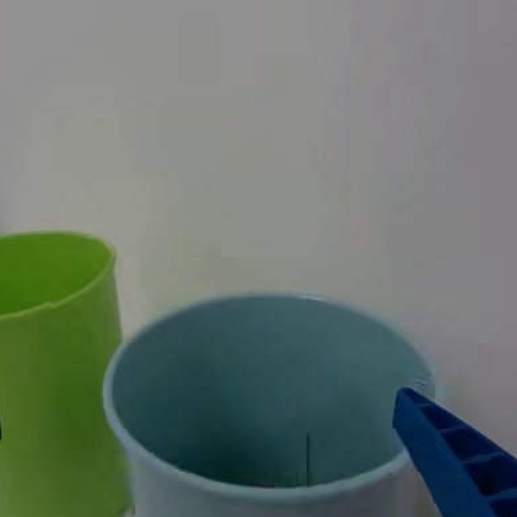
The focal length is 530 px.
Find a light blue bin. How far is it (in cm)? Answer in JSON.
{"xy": [265, 498], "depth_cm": 19.3}
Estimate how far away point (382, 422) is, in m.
0.314
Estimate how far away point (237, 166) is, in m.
0.437
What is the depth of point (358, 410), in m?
0.331
